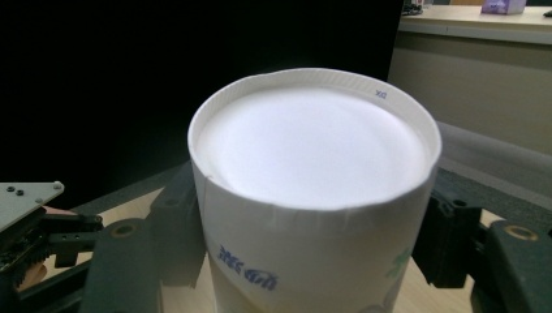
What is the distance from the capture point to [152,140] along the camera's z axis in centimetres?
73.3

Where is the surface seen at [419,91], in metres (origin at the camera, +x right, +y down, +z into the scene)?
(0.802, -0.356, 1.566)

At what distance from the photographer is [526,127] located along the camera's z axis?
4.101 ft

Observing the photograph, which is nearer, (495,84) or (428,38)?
(495,84)

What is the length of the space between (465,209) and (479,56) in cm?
155.9

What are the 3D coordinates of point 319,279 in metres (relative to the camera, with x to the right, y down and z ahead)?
(0.009, 0.026, 0.061)

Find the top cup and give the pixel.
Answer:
(313, 189)

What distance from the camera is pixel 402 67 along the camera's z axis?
62.14 inches

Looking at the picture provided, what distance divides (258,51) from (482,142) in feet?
4.31

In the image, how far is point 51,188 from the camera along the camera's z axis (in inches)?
8.97

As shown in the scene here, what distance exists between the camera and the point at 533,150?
128.0cm

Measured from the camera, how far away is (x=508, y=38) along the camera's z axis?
1119 millimetres

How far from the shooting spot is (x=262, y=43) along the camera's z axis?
30.96 inches

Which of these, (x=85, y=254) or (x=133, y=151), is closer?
(x=85, y=254)

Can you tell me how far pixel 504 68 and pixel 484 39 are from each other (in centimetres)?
15.0

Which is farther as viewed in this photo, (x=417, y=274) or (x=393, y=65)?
(x=393, y=65)

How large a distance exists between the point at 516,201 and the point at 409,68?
86.0cm

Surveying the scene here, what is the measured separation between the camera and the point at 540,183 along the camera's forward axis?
133.1cm
